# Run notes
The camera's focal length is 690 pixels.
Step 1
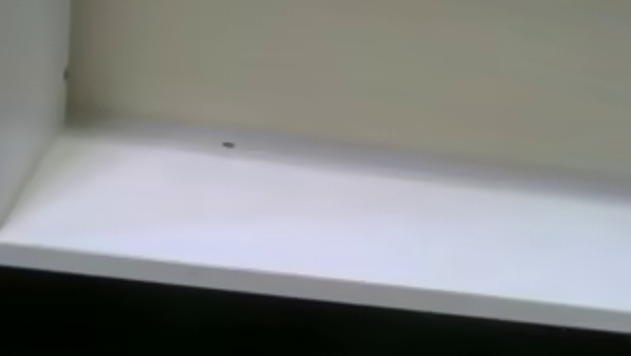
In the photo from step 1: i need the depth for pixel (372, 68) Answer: 475 mm
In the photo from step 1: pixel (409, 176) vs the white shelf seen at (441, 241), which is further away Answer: Pixel (409, 176)
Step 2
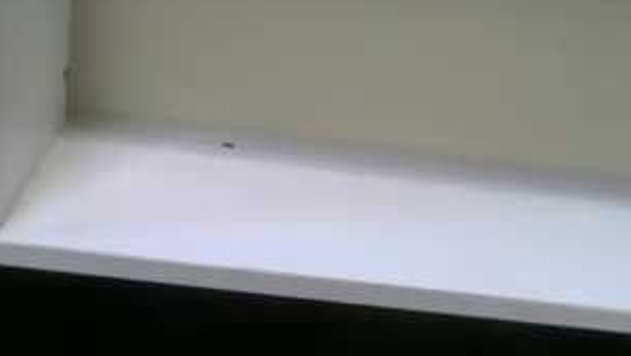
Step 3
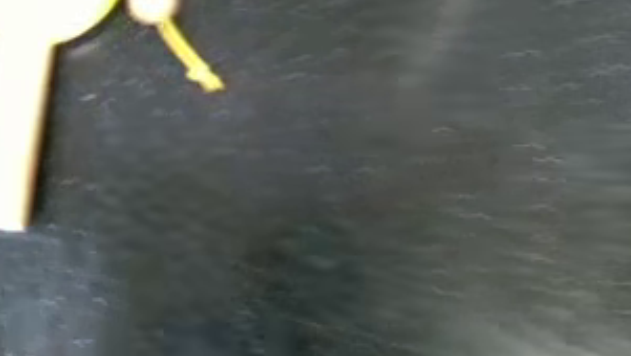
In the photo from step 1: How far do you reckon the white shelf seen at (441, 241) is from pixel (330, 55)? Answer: 161 mm
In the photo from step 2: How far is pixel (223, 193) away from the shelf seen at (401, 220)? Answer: 98 mm
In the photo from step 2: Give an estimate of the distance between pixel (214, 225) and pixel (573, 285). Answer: 179 mm
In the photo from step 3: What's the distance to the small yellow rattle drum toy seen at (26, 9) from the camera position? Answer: 181 mm
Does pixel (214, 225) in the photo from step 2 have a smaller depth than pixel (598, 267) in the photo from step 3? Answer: No
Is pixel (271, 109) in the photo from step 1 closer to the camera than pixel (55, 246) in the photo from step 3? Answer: No
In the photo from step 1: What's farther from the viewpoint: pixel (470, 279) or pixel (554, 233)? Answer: Pixel (554, 233)
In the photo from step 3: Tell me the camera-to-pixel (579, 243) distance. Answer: 186 mm
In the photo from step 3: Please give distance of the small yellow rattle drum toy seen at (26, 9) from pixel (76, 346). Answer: 93 mm
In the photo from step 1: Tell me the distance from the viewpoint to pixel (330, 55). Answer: 467 mm
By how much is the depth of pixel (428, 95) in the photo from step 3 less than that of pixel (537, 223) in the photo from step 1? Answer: 230 mm
